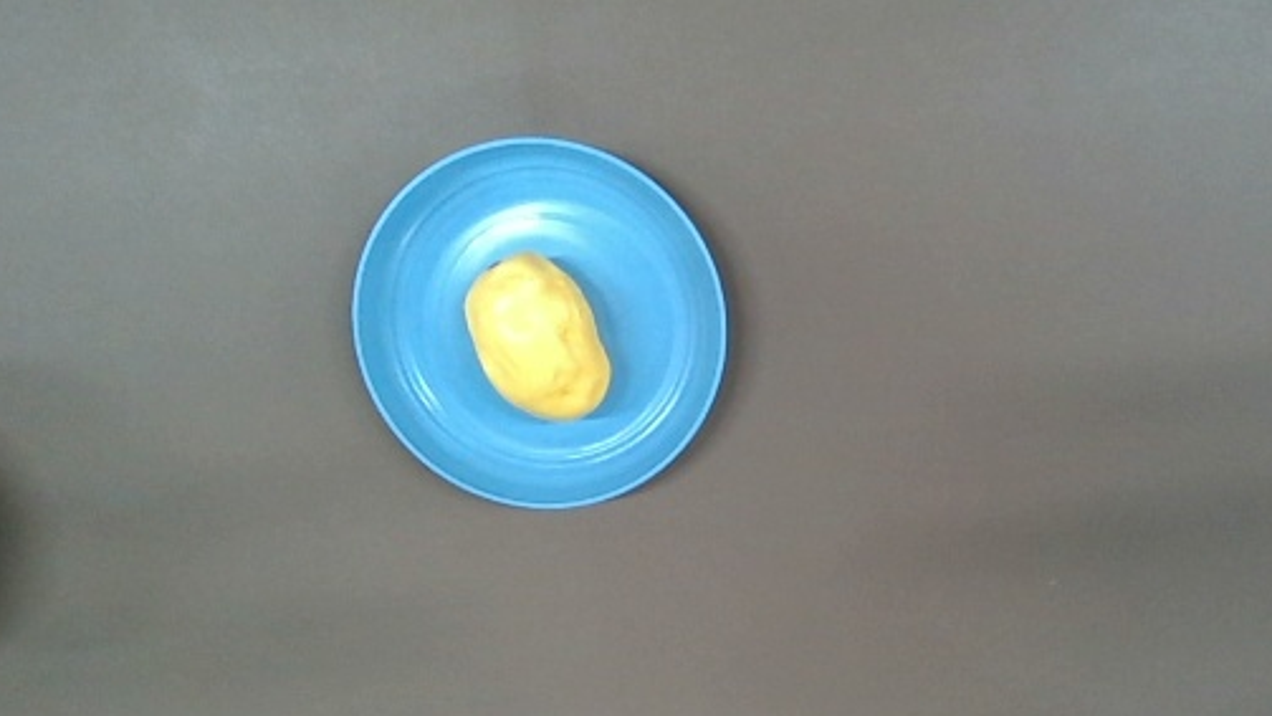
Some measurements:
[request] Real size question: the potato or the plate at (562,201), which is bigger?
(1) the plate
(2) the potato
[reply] 1
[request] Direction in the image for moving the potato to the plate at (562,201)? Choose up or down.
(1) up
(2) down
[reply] 1
